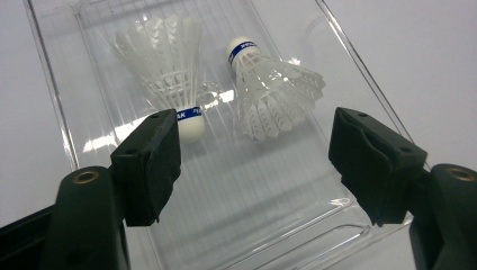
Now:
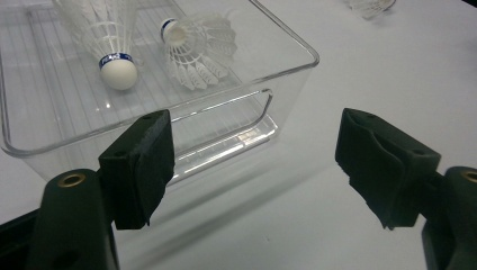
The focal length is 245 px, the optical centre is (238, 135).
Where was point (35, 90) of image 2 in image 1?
[102, 134]
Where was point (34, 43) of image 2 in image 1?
[90, 62]
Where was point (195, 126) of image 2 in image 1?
[264, 186]
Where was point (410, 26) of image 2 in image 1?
out of view
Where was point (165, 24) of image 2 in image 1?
[236, 49]
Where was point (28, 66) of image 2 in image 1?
[90, 99]
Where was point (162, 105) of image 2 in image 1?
[230, 156]
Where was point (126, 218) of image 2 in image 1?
on the gripper
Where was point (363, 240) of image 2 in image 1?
out of view
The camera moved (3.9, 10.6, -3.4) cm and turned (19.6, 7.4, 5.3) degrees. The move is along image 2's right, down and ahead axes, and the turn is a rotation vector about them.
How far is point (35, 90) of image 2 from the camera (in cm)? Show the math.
Match in image 1: (102, 134)
Lens distortion: small
With the camera's turn undone = (102, 134) rotated by (-19.6, -7.4, -5.3) degrees = (49, 242)
Shift in y = 242 − 90 = 152 px
Pixels from centre = 242 − 135 = 107 px
Depth = (focal length × move down − pixels from centre × move ahead) / shift = (245 × 10.6 − 107 × (-3.4)) / 152 = (2597 − (-363.8)) / 152 = 2960.8 / 152 = 19.5 cm
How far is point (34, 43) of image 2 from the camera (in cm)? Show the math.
Match in image 1: (90, 62)
Lens distortion: small
With the camera's turn undone = (90, 62) rotated by (-19.6, -7.4, -5.3) degrees = (46, 161)
Shift in y = 161 − 43 = 118 px
Pixels from centre = 161 − 135 = 26 px
Depth = (focal length × move down − pixels from centre × move ahead) / shift = (245 × 10.6 − 26 × (-3.4)) / 118 = (2597 − (-88.4)) / 118 = 2685.4 / 118 = 22.8 cm
